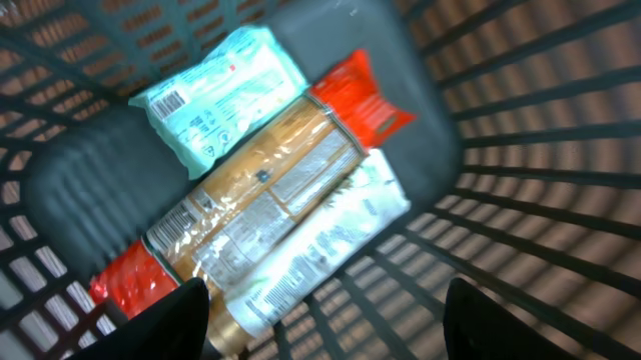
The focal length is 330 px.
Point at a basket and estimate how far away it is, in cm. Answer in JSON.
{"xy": [513, 71], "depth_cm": 25.0}
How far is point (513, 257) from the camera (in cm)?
22.3
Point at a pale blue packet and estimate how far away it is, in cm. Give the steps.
Pixel: (207, 105)
Edge pixels: (163, 139), (279, 45)
Size in pixels = sqrt((279 - 163)^2 + (139 - 45)^2) = 149 px
Actual size ≈ 12.5 cm
Distance from the camera = focal length * actual size / size in pixels = 330 * 12.5 / 149 = 27.7 cm
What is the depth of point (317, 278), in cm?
29.0
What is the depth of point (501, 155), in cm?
29.7
